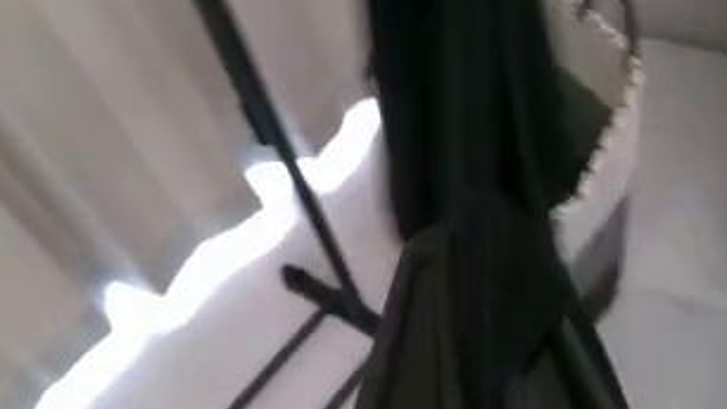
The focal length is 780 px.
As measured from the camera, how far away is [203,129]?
1.436m

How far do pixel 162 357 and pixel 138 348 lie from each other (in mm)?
56

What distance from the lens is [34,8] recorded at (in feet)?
3.672

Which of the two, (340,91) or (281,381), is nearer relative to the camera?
(281,381)

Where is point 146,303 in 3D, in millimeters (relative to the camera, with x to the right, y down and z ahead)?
(-399, 184, 1437)

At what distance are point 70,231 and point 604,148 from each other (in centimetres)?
87.9

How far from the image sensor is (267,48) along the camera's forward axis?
1.451 metres

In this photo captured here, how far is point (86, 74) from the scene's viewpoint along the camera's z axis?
1.213m

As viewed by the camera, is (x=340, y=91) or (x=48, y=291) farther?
(x=340, y=91)

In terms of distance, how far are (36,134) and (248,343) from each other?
47.7cm

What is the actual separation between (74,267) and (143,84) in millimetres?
331

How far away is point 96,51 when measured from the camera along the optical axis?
3.961 feet

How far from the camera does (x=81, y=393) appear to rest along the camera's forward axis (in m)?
1.347

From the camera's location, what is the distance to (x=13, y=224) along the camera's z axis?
1.234m

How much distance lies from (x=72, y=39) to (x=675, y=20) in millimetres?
1167

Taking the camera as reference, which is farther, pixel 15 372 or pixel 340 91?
pixel 340 91

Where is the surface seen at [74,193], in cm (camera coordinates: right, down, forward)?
(-46.5, -1.5, 127.9)

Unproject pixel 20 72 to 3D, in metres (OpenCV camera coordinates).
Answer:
(-0.485, -0.184, 1.135)

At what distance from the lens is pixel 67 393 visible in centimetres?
134.9

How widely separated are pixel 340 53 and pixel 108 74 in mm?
508

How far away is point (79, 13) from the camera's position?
1167 mm
